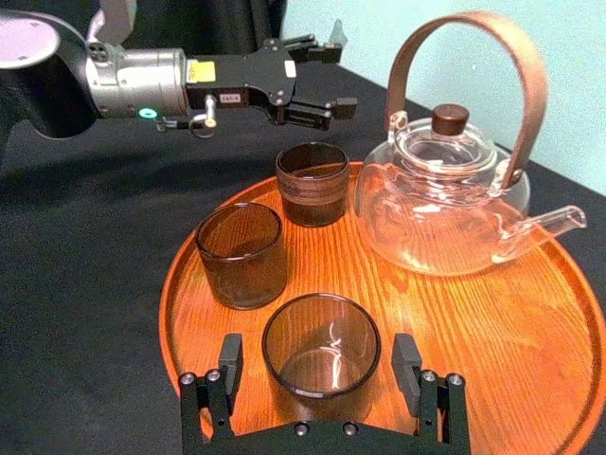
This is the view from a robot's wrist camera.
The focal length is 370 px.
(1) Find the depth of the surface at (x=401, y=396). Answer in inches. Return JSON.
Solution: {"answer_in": 9.4}
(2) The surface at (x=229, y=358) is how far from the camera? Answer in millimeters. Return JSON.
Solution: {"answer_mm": 161}
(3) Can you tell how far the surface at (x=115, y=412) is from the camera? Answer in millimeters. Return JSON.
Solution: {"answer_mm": 247}
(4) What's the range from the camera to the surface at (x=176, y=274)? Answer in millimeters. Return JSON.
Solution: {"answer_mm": 327}
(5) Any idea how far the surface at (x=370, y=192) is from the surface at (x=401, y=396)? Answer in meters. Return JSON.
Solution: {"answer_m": 0.160}
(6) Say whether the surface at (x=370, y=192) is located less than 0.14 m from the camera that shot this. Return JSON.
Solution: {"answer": false}
